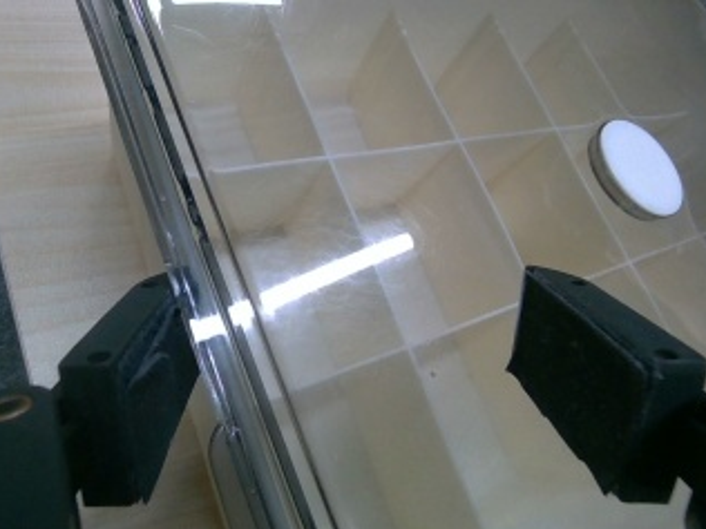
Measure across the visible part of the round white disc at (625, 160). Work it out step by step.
True size ≈ 3.5 cm
Opposite edges: (596, 131), (675, 210)
Size in pixels = √((675 - 596)² + (210 - 131)²) = 112 px
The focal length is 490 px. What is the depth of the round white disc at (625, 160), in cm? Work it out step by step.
Depth = focal length · true size / size in pixels = 490 · 3.5 / 112 = 15.3 cm
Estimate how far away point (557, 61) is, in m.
0.253
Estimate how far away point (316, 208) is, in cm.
16.5
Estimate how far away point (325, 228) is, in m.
0.164
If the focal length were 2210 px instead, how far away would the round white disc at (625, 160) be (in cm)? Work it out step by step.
Depth = focal length · true size / size in pixels = 2210 · 3.5 / 112 = 69.1 cm
